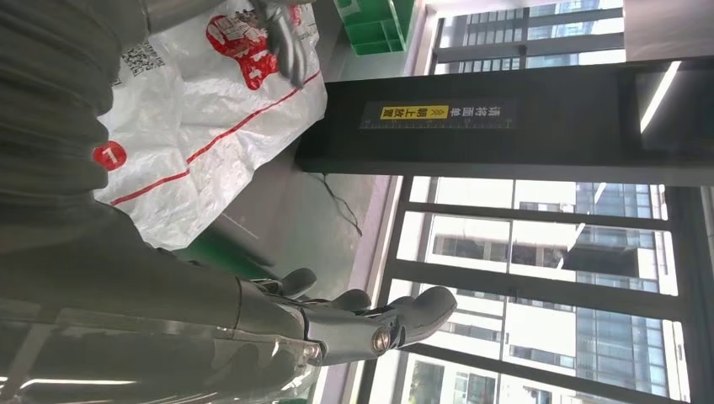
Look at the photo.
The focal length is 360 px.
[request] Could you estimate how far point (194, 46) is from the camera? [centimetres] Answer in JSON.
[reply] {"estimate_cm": 30.0}
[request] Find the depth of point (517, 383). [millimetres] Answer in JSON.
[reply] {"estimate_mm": 2756}
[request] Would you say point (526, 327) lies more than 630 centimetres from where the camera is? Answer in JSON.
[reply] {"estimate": false}
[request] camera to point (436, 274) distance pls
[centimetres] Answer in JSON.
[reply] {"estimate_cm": 336.0}
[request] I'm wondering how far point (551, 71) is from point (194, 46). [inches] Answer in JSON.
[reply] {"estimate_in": 16.3}
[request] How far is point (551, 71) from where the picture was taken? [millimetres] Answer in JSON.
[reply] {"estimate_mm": 456}
